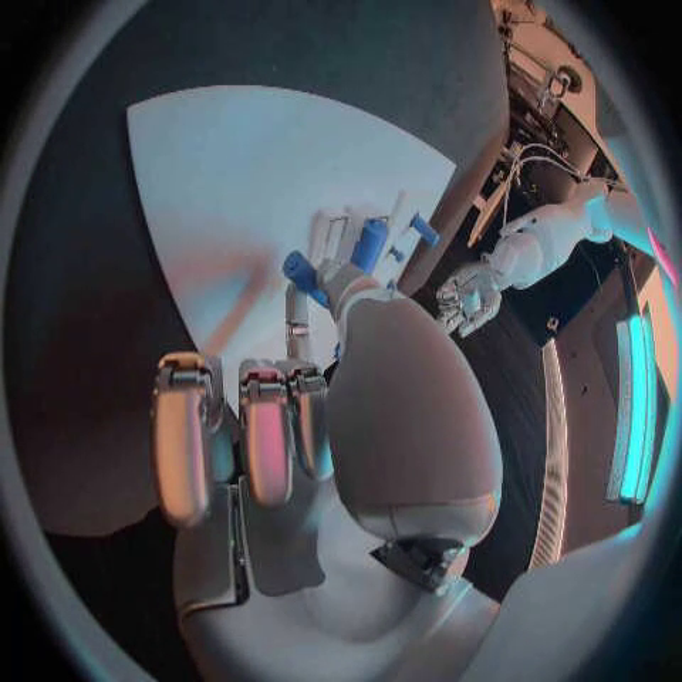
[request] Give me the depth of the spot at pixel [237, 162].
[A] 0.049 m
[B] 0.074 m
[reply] B
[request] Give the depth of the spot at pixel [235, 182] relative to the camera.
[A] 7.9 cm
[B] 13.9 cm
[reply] A
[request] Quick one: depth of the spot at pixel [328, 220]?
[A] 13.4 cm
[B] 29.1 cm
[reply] A
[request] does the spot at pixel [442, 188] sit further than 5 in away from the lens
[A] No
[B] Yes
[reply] B
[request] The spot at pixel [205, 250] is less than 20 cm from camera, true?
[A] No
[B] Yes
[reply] B
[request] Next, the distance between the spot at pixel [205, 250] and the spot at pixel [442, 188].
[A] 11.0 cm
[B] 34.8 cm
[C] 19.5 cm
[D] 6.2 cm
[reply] B
